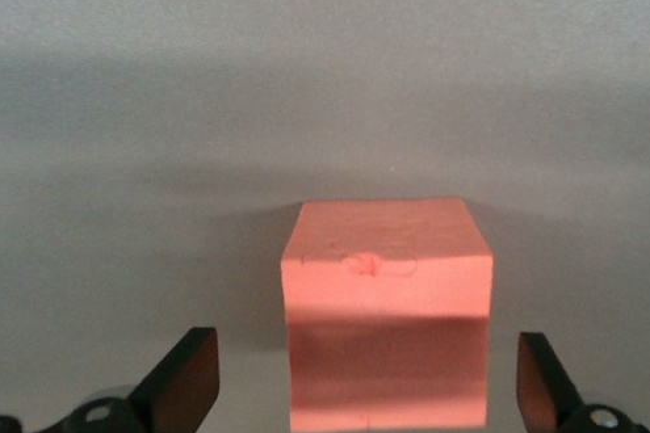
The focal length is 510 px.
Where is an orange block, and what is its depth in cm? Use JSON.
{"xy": [385, 309], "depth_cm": 14.8}
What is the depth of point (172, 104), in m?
0.187
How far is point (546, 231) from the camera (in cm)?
20.4
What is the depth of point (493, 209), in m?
0.201
